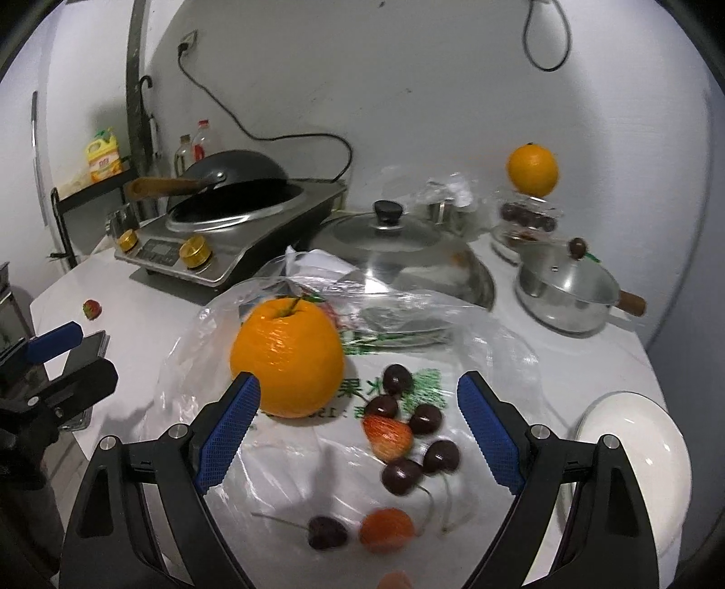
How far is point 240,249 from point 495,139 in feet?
1.724

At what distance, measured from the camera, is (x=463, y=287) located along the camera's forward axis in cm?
33.9

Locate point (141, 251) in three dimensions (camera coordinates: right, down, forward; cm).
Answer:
(-35.2, -7.5, 34.9)

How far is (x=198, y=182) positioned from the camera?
0.397m

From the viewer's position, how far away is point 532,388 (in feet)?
0.560

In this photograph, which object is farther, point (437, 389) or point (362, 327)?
point (362, 327)

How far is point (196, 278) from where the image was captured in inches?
11.39

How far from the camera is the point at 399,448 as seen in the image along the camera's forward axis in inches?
6.67

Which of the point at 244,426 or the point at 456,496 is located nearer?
the point at 244,426

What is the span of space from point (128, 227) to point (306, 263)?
1.929 feet

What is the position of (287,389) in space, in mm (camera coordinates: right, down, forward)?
(-48, 63, 179)

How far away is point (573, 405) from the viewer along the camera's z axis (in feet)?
0.669

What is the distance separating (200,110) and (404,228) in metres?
0.801

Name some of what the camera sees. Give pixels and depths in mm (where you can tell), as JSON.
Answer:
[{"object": "smooth white bowl", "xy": [635, 453]}, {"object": "strawberry", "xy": [388, 437], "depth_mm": 173}, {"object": "white tabletop", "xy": [148, 295], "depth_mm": 369}, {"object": "crinkled clear plastic bag", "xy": [475, 335]}]

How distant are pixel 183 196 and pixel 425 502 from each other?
591 millimetres

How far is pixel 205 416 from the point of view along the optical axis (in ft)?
0.257

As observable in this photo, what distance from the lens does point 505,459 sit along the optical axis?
0.066 m

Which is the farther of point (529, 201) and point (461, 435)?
point (529, 201)
